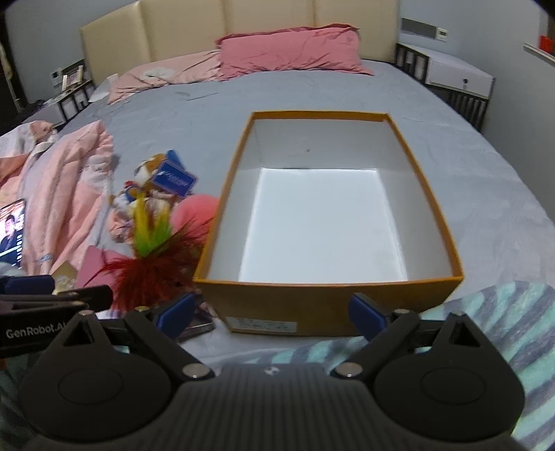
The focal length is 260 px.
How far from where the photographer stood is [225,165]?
481mm

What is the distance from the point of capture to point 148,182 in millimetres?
329

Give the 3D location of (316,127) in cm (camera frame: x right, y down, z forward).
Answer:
(6.9, -16.6, 38.3)

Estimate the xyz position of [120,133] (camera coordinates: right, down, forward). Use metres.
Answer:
(-0.485, -0.318, 0.682)

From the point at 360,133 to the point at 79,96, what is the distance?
167.2 centimetres

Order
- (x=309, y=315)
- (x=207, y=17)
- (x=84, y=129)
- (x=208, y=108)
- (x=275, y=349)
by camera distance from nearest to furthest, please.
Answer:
1. (x=309, y=315)
2. (x=275, y=349)
3. (x=84, y=129)
4. (x=208, y=108)
5. (x=207, y=17)

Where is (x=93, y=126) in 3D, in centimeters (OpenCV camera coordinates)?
(-41.2, -24.6, 45.2)

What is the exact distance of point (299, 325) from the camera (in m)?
0.23

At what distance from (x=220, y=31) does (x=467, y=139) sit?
48.88 inches

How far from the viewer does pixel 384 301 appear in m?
0.19

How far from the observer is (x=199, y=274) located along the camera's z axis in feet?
0.60

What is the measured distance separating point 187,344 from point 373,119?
0.41 meters

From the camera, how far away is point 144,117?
0.74 metres

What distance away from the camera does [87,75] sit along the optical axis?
44.82 inches

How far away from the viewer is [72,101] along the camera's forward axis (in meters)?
1.05

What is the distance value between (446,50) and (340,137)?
1521mm

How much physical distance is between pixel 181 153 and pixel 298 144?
0.905 feet

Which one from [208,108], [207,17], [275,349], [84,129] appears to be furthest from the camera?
[207,17]

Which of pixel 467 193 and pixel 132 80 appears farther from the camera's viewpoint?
pixel 132 80

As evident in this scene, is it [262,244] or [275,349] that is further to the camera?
[262,244]

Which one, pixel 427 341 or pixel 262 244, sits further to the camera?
pixel 262 244

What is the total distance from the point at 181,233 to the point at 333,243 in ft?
0.61

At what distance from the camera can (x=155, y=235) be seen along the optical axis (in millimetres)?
253
